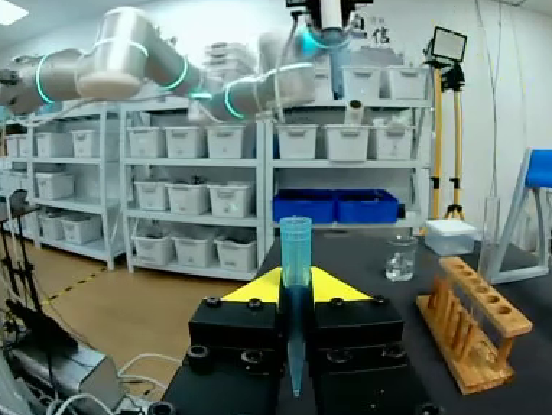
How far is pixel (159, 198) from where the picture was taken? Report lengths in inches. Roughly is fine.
About 90 in
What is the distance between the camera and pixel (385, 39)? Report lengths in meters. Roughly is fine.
About 2.23 m
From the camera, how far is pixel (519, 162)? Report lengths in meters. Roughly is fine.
About 2.22 m
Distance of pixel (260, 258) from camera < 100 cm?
No
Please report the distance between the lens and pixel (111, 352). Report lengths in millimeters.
About 1333 mm
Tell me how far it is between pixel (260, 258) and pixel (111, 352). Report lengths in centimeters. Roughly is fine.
About 123 cm
